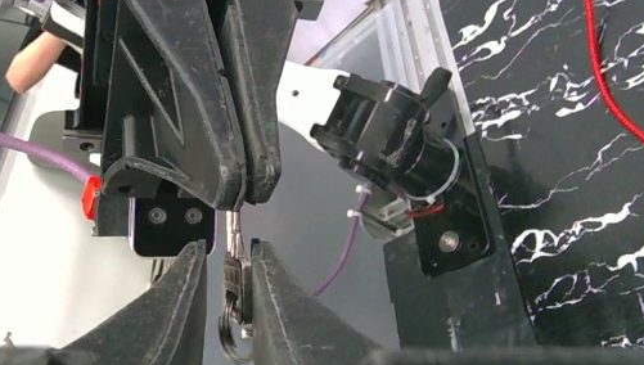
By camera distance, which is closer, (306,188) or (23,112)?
(306,188)

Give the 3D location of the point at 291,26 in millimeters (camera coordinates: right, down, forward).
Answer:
(-10, -47, 166)

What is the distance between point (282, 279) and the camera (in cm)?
11.0

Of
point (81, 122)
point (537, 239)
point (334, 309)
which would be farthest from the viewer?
point (334, 309)

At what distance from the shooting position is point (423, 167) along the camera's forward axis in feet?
1.67

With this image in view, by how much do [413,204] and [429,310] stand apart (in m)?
0.10

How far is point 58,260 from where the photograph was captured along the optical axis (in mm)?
2299

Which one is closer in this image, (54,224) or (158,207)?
(158,207)

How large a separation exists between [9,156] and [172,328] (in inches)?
101.55

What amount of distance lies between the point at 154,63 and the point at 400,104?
316 mm

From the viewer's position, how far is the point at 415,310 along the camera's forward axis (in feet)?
1.72

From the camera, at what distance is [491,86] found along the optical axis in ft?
1.86

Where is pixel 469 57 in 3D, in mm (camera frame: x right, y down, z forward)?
(150, -130, 605)

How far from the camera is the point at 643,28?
0.48 metres

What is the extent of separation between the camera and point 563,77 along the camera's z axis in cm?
51.2

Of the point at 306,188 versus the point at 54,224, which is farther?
the point at 54,224

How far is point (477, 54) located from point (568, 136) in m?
0.15

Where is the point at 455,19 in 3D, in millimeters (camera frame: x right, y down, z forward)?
(145, -180, 643)

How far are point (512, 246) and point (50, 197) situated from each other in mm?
2351

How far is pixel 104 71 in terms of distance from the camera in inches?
7.30

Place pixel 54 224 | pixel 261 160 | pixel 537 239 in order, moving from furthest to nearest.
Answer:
pixel 54 224
pixel 537 239
pixel 261 160

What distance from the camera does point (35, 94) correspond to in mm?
2480

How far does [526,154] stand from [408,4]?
0.30m
